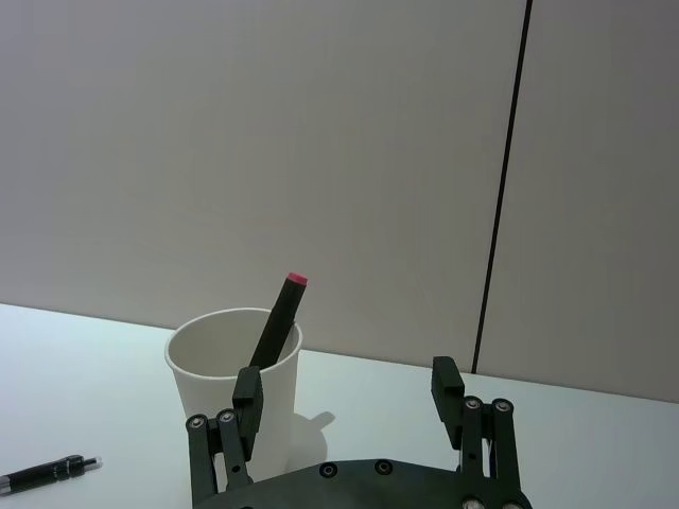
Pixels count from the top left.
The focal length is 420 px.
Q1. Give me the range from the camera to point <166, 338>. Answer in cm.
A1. 48.3 cm

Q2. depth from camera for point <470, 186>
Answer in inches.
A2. 14.7 in

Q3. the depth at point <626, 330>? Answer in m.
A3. 0.387 m

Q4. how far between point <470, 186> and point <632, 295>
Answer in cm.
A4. 17.7 cm

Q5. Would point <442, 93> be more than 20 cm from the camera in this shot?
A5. yes

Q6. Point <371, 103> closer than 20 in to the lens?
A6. yes

